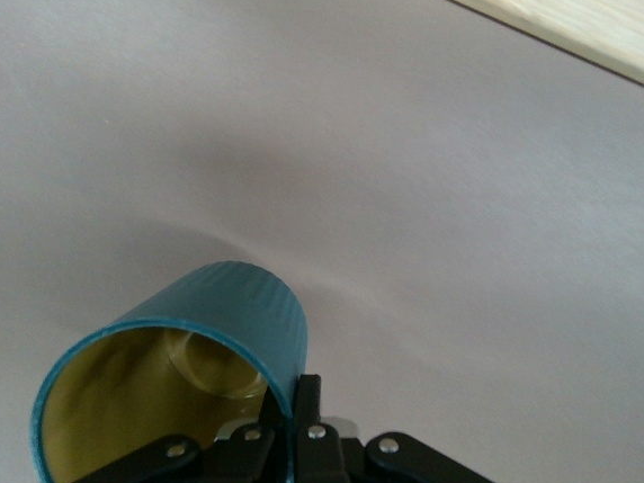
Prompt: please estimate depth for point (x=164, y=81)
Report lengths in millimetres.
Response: About 255 millimetres.

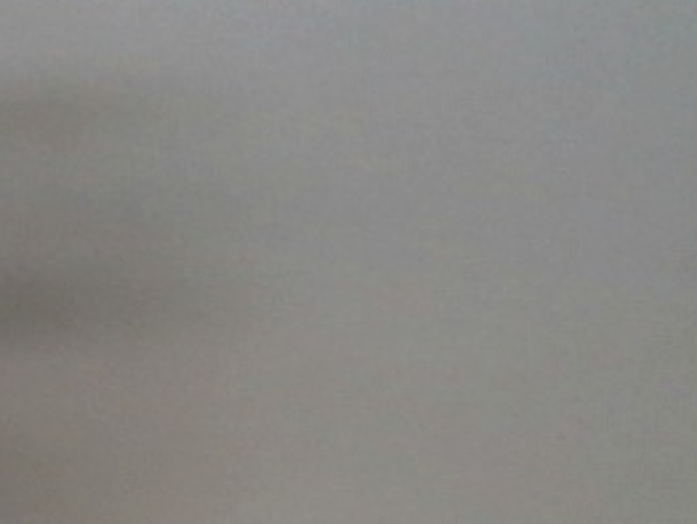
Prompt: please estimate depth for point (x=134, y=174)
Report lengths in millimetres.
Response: About 518 millimetres.

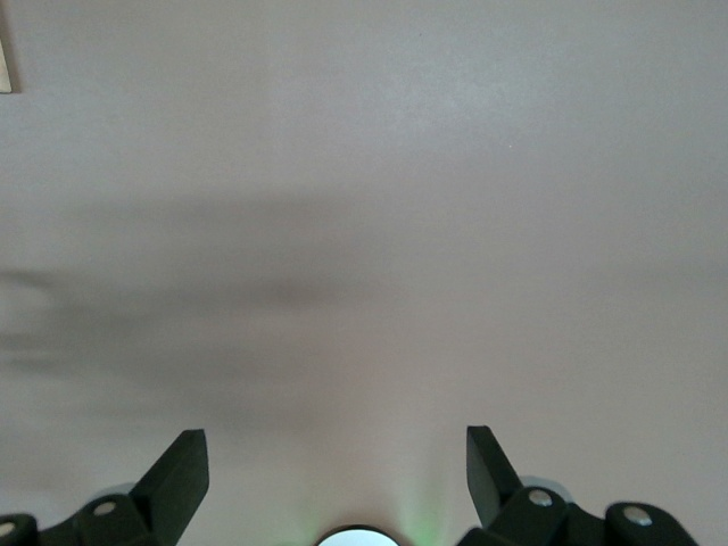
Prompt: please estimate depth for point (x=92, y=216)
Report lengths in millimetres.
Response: About 515 millimetres.

